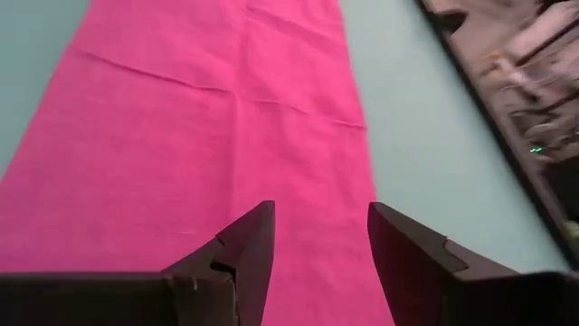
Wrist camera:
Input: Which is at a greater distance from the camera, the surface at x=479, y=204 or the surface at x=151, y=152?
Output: surface at x=479, y=204
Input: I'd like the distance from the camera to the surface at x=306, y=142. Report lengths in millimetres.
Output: 238
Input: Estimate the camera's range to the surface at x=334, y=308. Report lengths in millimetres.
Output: 180
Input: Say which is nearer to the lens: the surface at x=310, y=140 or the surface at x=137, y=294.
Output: surface at x=137, y=294
